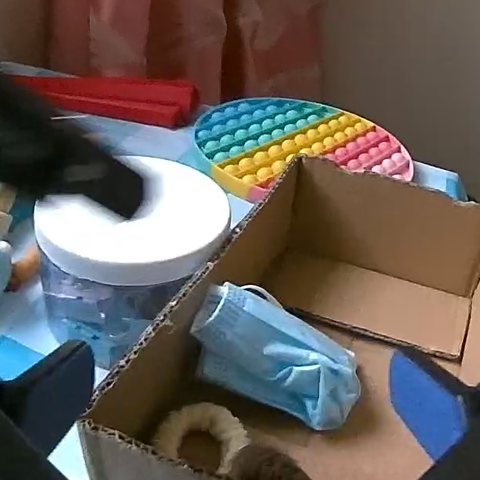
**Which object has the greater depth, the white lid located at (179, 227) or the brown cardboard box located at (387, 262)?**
The brown cardboard box, I'd say.

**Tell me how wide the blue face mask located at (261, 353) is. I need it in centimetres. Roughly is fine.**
I'd put it at 4 cm.

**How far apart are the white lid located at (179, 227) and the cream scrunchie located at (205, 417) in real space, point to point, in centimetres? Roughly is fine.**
I'd say 9 cm.

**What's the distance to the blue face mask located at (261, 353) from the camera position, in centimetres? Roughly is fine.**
Estimated at 25 cm.

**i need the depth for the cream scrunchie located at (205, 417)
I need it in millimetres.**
Depth: 242 mm.

